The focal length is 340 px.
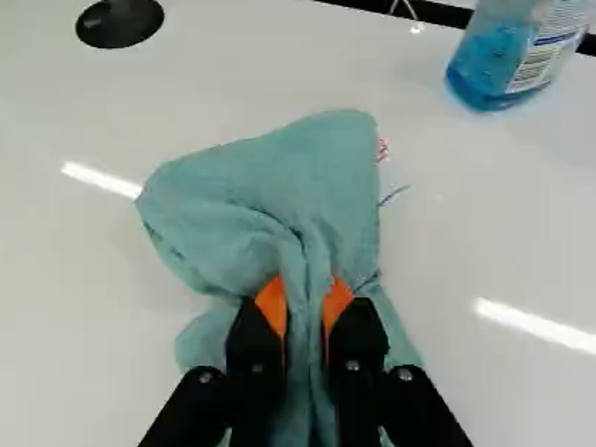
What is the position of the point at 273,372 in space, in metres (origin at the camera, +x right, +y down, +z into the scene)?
(-0.009, 0.054, 0.122)

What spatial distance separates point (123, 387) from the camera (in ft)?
0.643

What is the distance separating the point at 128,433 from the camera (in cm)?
18.5

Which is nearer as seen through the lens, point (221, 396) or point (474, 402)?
point (221, 396)

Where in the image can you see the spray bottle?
[545,13]

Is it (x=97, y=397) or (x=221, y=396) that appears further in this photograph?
(x=97, y=397)

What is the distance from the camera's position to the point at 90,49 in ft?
1.109

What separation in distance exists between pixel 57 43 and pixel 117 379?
0.337m

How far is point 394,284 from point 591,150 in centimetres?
21.0

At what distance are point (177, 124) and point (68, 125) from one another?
93 millimetres

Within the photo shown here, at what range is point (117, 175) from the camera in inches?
10.51

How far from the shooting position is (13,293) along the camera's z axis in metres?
0.223

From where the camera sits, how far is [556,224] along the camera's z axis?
24.4cm

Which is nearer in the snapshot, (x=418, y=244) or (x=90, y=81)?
(x=418, y=244)

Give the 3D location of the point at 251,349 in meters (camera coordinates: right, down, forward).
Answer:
(-0.017, 0.045, 0.120)

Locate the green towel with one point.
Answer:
(262, 192)

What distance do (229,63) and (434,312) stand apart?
0.925ft

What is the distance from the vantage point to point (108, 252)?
0.236 m

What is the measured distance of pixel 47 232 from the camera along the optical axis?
244 mm
